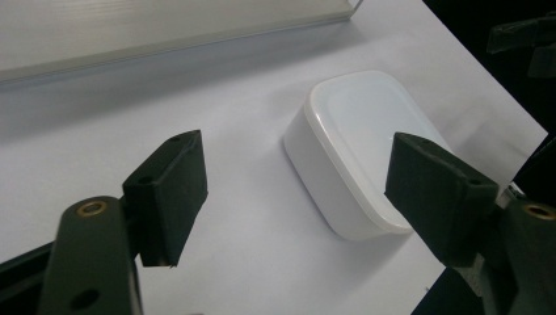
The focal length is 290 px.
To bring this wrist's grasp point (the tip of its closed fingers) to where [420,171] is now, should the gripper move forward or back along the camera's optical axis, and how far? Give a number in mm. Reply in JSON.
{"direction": "back", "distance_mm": 23}

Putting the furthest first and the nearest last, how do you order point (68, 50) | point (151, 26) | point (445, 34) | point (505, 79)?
point (505, 79) → point (445, 34) → point (151, 26) → point (68, 50)

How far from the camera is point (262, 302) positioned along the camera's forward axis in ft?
0.625

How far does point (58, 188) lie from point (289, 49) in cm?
24.9

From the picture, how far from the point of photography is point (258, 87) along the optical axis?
0.276 m

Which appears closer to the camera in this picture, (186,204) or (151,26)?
(186,204)

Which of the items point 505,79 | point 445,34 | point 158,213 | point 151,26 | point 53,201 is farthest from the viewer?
point 505,79

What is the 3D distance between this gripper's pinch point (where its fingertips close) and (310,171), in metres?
0.114

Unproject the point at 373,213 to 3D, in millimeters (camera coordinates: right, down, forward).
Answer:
(60, 35, 180)

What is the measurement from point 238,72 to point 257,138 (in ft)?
0.238

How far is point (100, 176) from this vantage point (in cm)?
18.8

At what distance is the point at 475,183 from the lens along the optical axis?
2.84 inches

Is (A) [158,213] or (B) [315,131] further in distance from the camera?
(B) [315,131]

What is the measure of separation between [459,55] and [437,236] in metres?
0.512

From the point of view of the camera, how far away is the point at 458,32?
603mm

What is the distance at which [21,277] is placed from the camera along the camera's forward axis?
2.43 inches

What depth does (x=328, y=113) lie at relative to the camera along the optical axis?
0.664 feet

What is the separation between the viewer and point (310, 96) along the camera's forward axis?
0.669ft

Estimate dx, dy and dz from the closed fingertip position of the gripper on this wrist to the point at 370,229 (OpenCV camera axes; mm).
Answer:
(53, 46, 81)

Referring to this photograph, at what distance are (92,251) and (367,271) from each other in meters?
0.218

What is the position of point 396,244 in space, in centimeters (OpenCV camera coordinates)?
(10.6, 7.8, 25.4)

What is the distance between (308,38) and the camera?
339 millimetres

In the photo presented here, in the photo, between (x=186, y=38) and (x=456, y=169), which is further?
(x=186, y=38)

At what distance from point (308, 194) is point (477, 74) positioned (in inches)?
16.52

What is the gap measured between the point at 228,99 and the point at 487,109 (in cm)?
40.1

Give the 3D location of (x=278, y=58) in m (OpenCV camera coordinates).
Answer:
(0.001, -0.106, 0.304)

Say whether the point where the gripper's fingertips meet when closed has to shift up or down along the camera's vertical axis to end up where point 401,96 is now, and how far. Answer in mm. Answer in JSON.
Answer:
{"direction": "up", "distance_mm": 55}
